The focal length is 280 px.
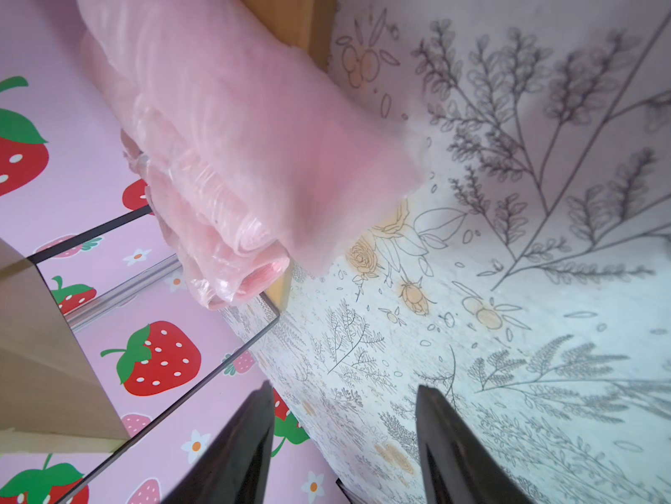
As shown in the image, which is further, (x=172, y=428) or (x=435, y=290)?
(x=172, y=428)

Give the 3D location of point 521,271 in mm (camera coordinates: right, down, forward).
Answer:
(68, 7, 101)

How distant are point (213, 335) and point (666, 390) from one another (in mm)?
867

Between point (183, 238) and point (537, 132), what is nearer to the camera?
point (537, 132)

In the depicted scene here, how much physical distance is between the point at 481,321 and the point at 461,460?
0.251ft

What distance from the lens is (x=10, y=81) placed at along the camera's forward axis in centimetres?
31.4

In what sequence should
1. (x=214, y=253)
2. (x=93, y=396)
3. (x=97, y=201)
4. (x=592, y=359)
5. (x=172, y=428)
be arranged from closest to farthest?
(x=592, y=359) < (x=214, y=253) < (x=93, y=396) < (x=97, y=201) < (x=172, y=428)

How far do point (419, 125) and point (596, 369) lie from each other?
104mm

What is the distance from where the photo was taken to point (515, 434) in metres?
0.15

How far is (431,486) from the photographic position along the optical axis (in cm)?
8.1

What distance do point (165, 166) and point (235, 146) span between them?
0.08 meters

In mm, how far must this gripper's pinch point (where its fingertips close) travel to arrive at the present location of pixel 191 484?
48

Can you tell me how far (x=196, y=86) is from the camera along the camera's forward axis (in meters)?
0.10

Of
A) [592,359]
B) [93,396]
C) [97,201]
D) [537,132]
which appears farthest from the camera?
[97,201]

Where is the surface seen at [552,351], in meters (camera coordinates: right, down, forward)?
(0.085, 0.036, 0.109)

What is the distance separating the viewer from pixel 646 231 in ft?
0.23

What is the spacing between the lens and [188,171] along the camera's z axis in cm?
14.0

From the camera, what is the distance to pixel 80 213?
0.51m

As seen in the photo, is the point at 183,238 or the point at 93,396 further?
the point at 93,396

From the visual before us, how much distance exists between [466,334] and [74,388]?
0.842ft

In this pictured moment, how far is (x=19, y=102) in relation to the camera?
334 millimetres

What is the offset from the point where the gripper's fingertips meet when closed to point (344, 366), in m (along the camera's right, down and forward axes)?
(0.006, 0.058, 0.189)

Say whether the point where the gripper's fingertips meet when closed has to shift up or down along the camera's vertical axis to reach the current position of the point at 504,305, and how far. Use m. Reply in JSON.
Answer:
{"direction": "up", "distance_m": 0.029}

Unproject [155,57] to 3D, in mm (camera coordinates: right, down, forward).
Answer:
(-65, -65, 102)

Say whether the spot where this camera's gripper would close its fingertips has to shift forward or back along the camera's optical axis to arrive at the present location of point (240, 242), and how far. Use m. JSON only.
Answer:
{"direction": "forward", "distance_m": 0.050}

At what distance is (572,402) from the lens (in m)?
0.11

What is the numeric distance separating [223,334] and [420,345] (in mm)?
764
